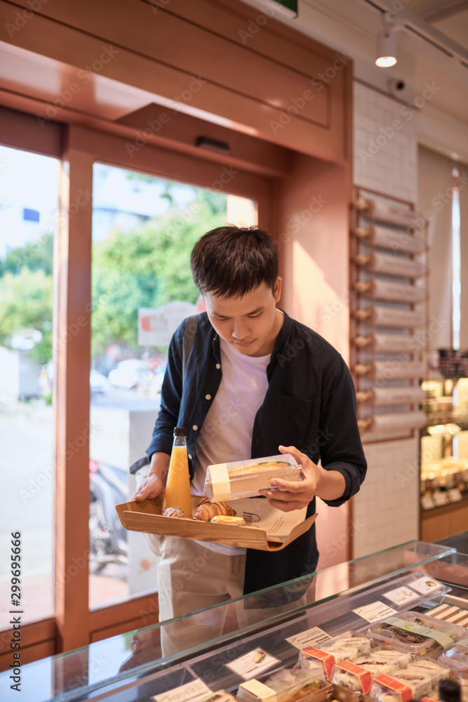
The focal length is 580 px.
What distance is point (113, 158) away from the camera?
2838mm

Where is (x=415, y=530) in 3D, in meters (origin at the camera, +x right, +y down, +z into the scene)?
(1.19, 1.17, 3.81)

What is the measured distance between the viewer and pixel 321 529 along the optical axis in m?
3.40

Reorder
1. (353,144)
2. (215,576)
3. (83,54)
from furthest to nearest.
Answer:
(353,144)
(83,54)
(215,576)

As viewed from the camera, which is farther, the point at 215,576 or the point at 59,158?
the point at 59,158

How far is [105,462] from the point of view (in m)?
2.84

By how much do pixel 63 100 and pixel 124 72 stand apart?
321 mm

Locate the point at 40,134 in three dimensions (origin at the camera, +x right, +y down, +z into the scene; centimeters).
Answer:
(-87, -98, 263)

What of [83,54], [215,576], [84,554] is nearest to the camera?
[215,576]

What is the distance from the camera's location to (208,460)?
68.2 inches

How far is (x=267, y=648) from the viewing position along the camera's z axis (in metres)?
1.16

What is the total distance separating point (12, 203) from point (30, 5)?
0.81 m

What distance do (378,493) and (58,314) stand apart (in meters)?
2.14

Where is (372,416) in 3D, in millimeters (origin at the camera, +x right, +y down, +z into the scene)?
(809, 382, 3387)

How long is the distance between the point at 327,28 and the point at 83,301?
204 centimetres

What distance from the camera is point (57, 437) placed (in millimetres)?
2674

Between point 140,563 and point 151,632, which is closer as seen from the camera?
point 151,632

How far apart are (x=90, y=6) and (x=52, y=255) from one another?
3.41ft

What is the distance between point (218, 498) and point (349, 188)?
2.51 metres

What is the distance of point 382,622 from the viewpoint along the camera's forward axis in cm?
129

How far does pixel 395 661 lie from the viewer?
111cm

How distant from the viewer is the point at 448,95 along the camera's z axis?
422 centimetres

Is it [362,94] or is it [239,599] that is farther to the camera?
[362,94]
